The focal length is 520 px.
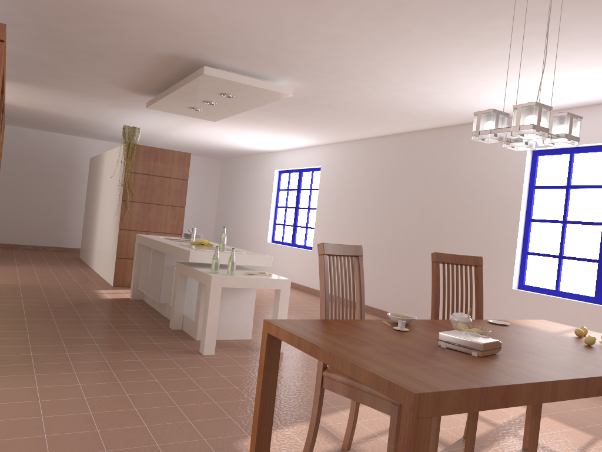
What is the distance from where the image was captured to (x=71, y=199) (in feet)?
36.8

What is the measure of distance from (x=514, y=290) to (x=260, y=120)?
3.93m

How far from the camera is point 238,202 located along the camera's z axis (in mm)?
11709

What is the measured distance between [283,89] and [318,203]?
154 inches

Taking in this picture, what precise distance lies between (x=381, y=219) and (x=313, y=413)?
16.5 ft

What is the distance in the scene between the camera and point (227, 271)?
440cm

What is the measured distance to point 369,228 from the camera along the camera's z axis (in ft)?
24.5

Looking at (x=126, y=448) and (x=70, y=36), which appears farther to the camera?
(x=70, y=36)

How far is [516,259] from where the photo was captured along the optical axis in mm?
5323

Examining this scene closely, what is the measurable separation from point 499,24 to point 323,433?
2661 mm

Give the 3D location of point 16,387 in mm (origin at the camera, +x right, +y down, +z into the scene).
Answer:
(-1679, 953, 3080)

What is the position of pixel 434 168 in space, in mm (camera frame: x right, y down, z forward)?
(1651, -715, 6437)

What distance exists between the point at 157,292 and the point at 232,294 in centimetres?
118

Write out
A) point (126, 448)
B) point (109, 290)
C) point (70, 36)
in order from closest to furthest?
point (126, 448) < point (70, 36) < point (109, 290)

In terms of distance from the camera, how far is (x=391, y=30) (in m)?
3.51

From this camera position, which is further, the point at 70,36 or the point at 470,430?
the point at 70,36

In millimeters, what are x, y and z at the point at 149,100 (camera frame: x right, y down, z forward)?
(-1845, -1517, 6330)

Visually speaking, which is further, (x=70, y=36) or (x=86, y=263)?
(x=86, y=263)

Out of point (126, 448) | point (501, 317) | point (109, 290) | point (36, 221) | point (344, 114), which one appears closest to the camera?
point (126, 448)

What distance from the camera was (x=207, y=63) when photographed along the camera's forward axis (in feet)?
15.5

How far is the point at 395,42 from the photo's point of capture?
3.73 meters

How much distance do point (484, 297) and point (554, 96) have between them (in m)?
2.18

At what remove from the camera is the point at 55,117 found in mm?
8871
